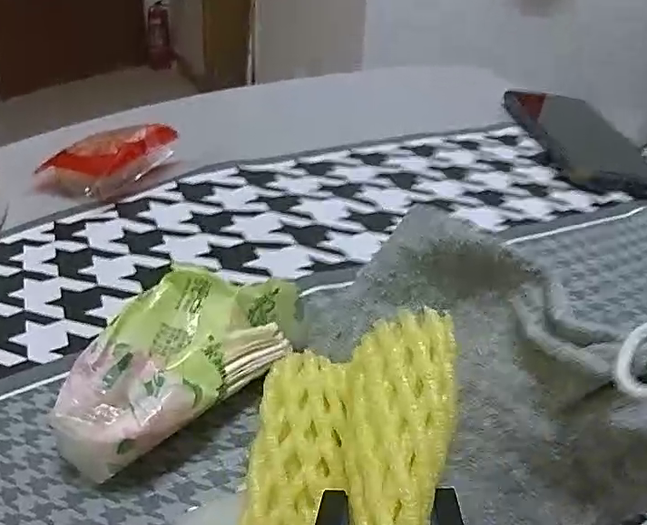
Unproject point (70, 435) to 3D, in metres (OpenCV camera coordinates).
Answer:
(-0.074, 0.046, 0.144)

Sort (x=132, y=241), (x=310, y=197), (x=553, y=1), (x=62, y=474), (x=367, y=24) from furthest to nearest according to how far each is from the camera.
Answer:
1. (x=553, y=1)
2. (x=367, y=24)
3. (x=310, y=197)
4. (x=132, y=241)
5. (x=62, y=474)

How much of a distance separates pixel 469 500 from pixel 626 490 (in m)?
0.040

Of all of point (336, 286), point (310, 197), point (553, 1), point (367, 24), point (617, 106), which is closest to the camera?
point (336, 286)

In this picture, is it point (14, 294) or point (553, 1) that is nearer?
point (14, 294)

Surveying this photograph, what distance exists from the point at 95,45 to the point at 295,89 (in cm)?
346.3

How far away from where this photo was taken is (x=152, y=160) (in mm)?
308

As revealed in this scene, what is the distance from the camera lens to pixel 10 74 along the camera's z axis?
3102 mm

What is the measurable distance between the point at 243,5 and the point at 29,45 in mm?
1616

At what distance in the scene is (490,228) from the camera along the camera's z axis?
0.274 m

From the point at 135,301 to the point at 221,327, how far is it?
3.0cm

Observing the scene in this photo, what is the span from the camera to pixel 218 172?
0.322m

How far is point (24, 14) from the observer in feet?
9.677

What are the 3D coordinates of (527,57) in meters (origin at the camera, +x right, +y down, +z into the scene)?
(0.564, -0.614, 1.468)

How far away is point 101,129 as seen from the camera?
0.393 m

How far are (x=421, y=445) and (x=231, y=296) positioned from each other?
3.58 inches

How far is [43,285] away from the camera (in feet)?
0.780

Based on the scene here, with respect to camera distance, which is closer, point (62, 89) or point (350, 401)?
point (350, 401)

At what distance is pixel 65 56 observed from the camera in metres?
3.228

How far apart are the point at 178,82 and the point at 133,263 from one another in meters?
3.130

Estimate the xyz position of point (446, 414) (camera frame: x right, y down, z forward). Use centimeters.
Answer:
(2.6, 3.2, 11.4)

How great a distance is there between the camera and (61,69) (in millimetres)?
3257

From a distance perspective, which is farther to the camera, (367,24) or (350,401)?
(367,24)
